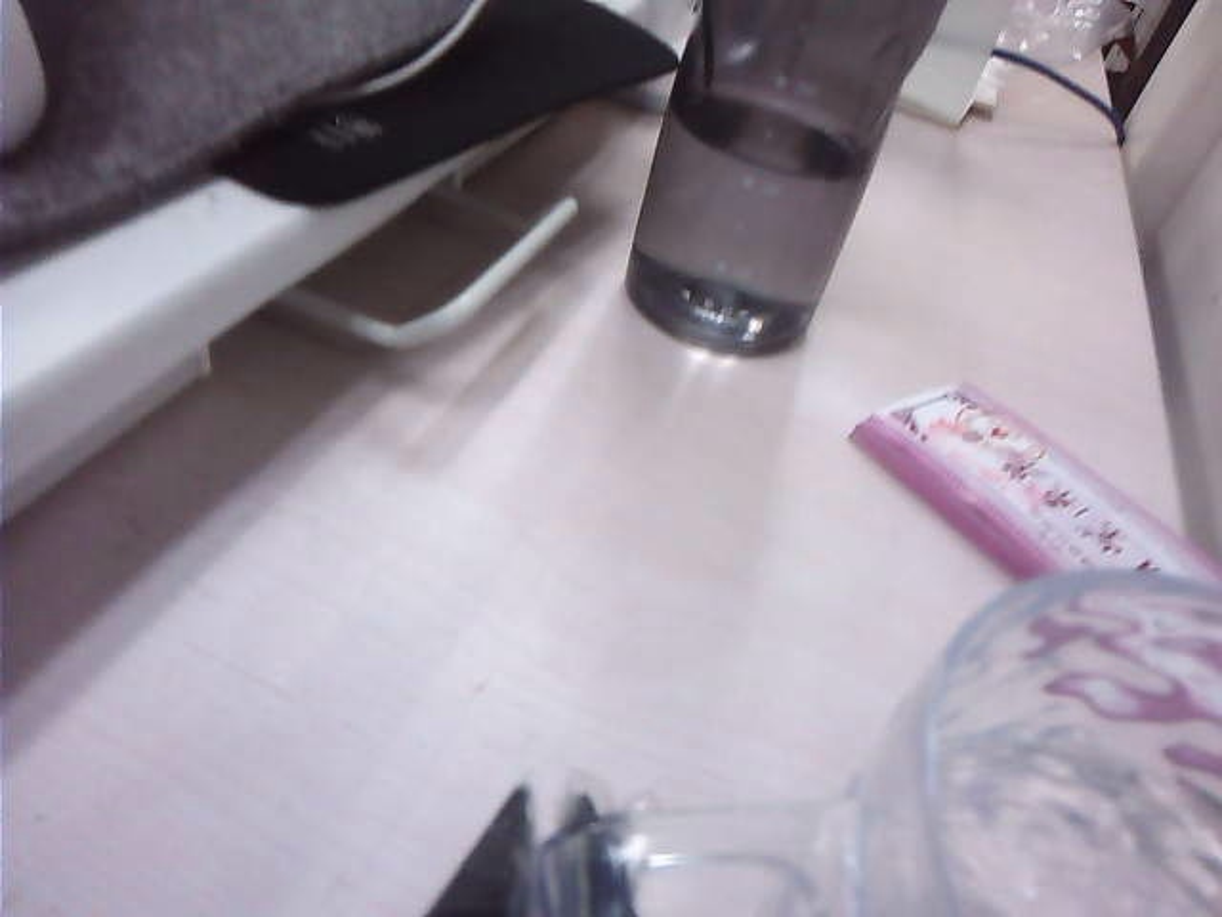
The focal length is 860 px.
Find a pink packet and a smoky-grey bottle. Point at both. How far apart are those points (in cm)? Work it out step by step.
Pink packet: at (1012, 480), depth ≈ 26.6 cm
Smoky-grey bottle: at (764, 172), depth ≈ 26.3 cm
Difference across the image ≈ 12.0 cm
Depth difference = 26.6 − 26.3 = 0.3 cm
Straight-line distance = √(difference across the image² + depth difference²) = √(12.0² + 0.3²) = 12.0 cm
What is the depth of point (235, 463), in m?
0.22
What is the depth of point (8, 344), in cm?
15.3
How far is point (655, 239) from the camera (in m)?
0.30
